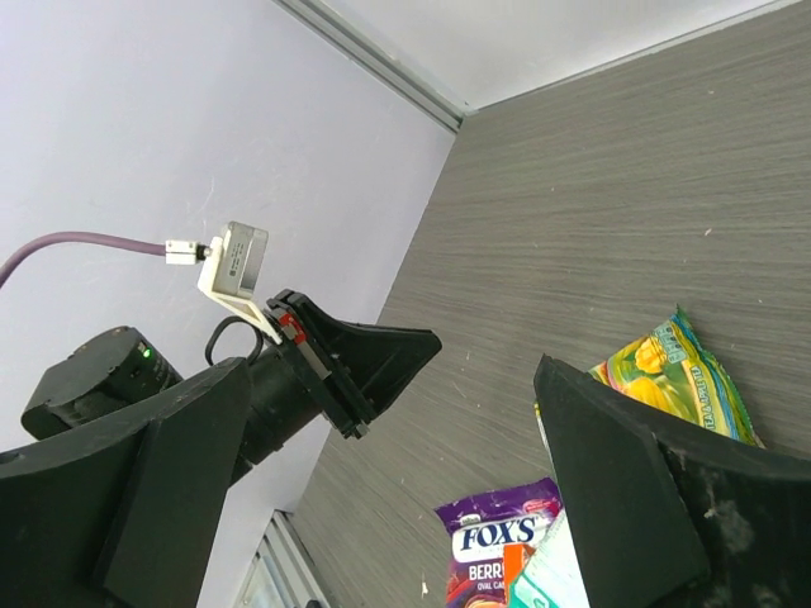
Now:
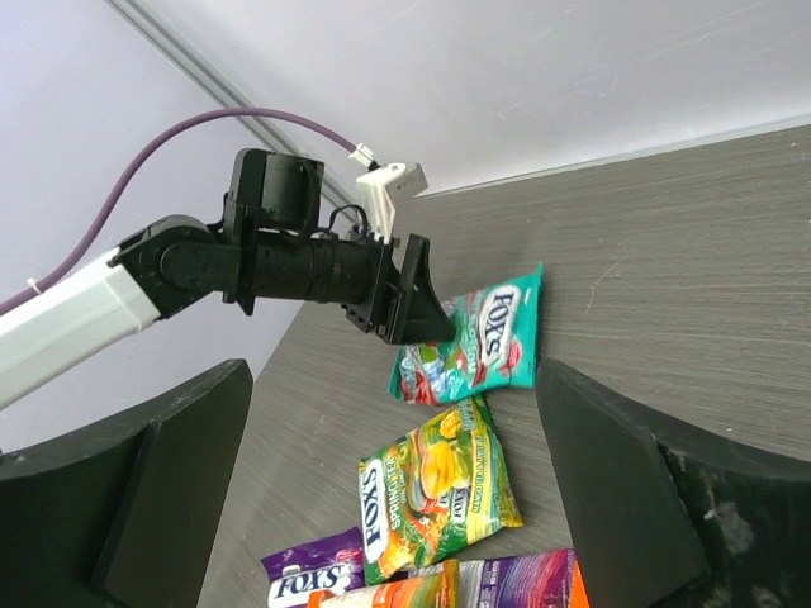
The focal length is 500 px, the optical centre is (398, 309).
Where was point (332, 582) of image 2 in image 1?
[528, 535]
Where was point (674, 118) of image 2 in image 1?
out of view
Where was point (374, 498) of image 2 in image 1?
hidden
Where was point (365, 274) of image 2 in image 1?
moved
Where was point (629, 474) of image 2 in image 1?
on the gripper
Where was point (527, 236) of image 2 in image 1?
[710, 112]
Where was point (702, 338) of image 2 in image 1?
out of view
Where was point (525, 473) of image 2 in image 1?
[768, 410]
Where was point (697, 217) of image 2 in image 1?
out of view
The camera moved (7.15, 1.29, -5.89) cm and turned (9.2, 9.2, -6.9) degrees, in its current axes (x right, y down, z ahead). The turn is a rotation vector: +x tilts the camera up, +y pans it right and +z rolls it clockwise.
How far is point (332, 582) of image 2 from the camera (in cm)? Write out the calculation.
In image 1: (528, 535)
Lens distortion: small
With the camera's turn undone = (528, 535) rotated by (-9.2, -9.2, 6.9) degrees = (418, 643)
Parallax in x = 418 - 332 = 86 px
Pixels from centre = 418 - 398 = 20 px
Depth = (focal length * move right - pixels from centre * move ahead) / parallax = (500 * 7.15 - 20 * (-5.89)) / 86 = (3575 - (-117.8)) / 86 = 3692.8 / 86 = 42.9 cm
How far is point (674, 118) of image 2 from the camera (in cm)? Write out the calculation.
In image 1: out of view, so can't triangulate
Estimated depth ~ 47.2 cm
